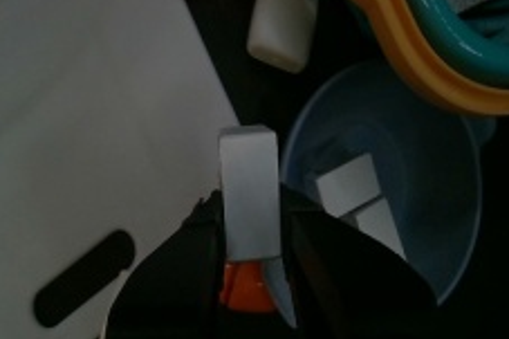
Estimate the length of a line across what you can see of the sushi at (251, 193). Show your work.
True size ≈ 1.9 cm
Endpoints: (223, 195), (279, 192)
Apparent size = √((279 − 223)² + (195 − 192)²) = 56 px
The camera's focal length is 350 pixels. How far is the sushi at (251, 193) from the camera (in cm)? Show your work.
Distance = focal length × true size / apparent size = 350 × 1.9 / 56 = 11.9 cm
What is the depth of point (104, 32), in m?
0.231
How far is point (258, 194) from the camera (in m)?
0.122
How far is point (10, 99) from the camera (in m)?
0.228
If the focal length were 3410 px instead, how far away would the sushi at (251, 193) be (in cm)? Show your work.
Distance = focal length × true size / apparent size = 3410 × 1.9 / 56 = 115.7 cm
